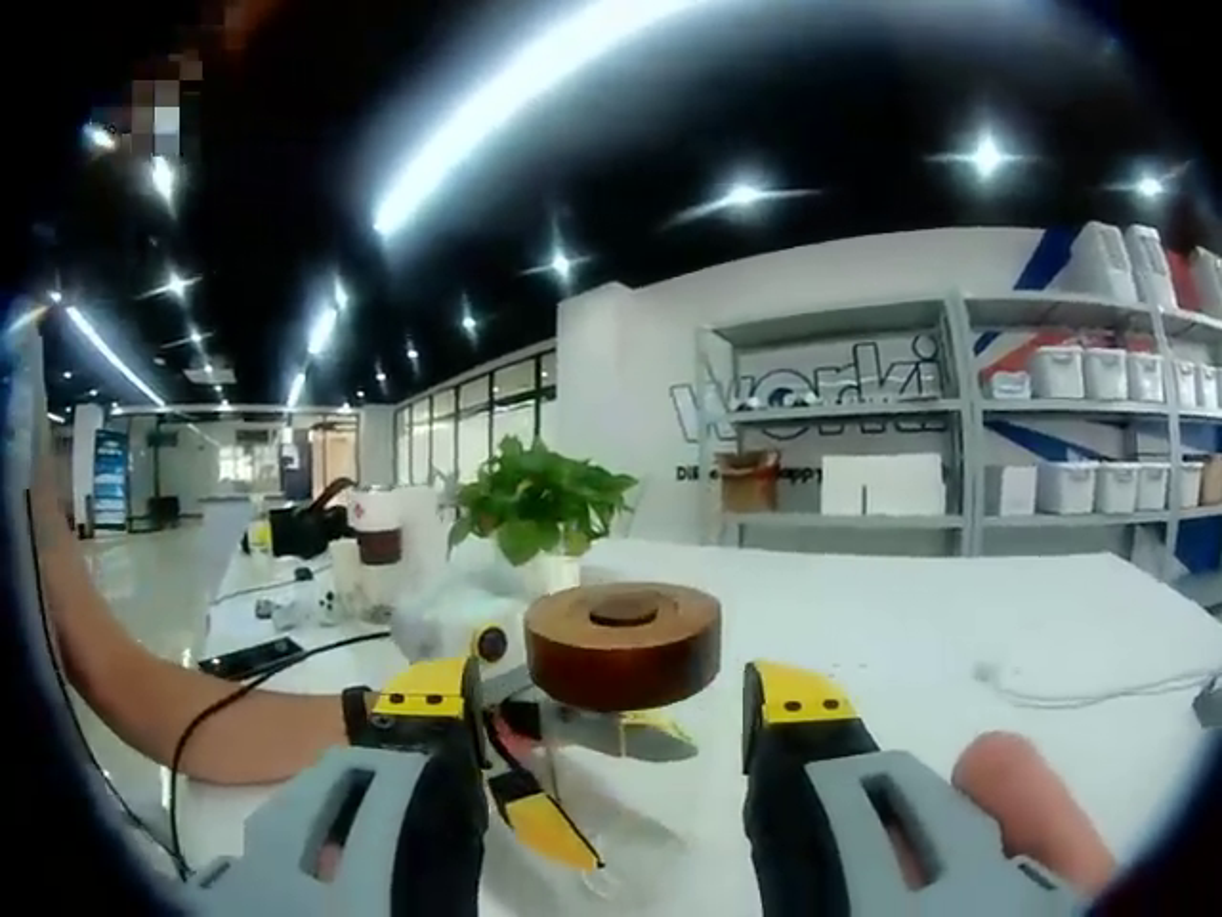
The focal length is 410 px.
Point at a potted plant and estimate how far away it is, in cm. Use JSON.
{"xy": [541, 501], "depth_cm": 73.2}
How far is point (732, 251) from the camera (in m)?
2.760
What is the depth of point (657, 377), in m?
3.186
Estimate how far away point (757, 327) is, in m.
2.200
